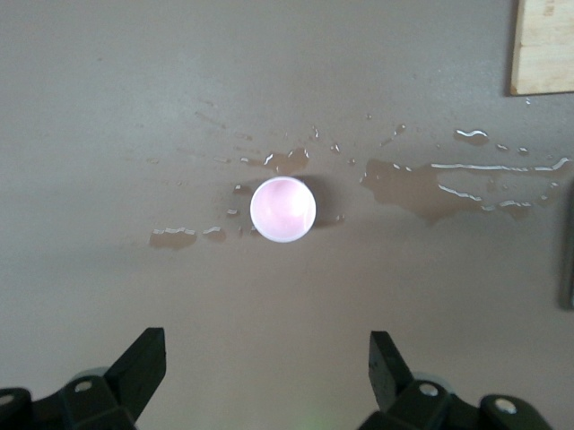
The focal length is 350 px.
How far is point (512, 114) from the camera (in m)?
0.443
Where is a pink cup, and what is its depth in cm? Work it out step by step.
Location: (283, 210)
Opposite edges: (283, 176), (283, 242)
Span in pixels = 242 - 176 = 66 px
Physical span ≈ 7.7 cm
Depth = focal length * physical span / span in pixels = 350 * 7.7 / 66 = 40.8 cm
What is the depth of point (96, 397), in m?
0.099
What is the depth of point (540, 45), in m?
0.415
